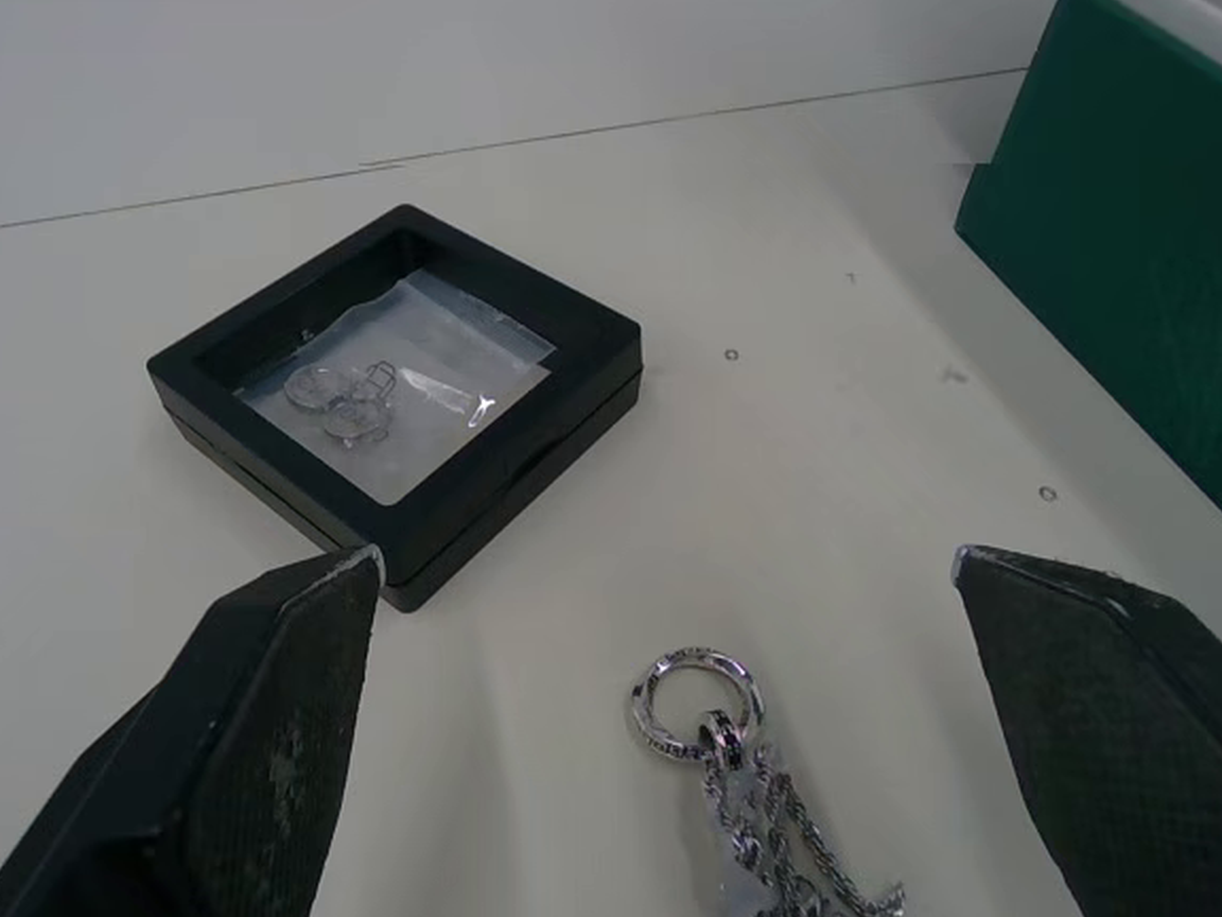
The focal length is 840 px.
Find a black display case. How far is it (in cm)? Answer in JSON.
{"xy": [217, 376], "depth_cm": 16.6}
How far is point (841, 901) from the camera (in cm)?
11.7
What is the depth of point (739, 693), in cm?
13.7
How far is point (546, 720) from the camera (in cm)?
13.5
